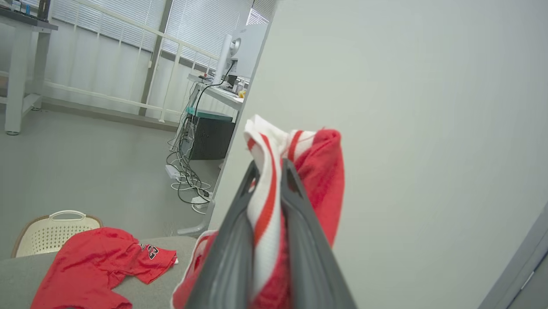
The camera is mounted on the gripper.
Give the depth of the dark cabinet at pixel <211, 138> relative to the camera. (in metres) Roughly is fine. Estimated at 2.1 meters.
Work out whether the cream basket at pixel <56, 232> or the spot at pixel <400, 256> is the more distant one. Probably the cream basket at pixel <56, 232>.
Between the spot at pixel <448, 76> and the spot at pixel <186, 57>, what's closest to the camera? The spot at pixel <448, 76> is closer to the camera.
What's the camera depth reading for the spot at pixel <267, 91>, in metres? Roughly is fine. Close to 0.9 meters.
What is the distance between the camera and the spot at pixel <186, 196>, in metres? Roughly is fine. The depth is 1.8 meters.
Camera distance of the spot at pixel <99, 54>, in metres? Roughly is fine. Depth: 2.6 meters.
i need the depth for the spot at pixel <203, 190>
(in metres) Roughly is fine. Roughly 2.0 meters.
